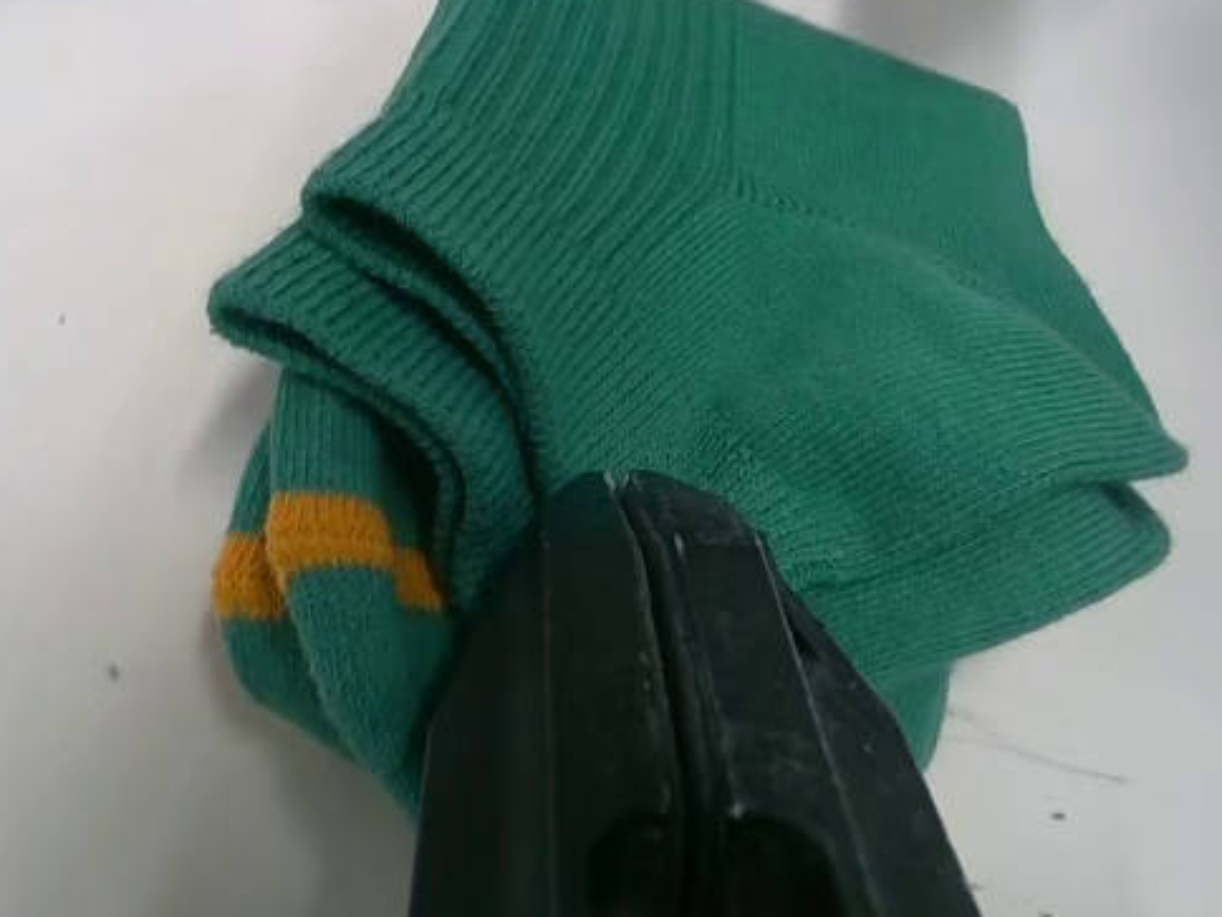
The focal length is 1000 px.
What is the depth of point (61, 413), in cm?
12.6
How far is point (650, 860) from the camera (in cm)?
5.6
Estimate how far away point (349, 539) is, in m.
0.083
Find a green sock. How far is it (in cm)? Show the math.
Location: (647, 221)
Opposite edges: (312, 178), (984, 645)
Size in pixels = √((984 − 312)² + (645 − 178)²) = 818 px
Real size ≈ 8.3 cm
Distance from the camera = focal length × real size / size in pixels = 1000 × 8.3 / 818 = 10.1 cm
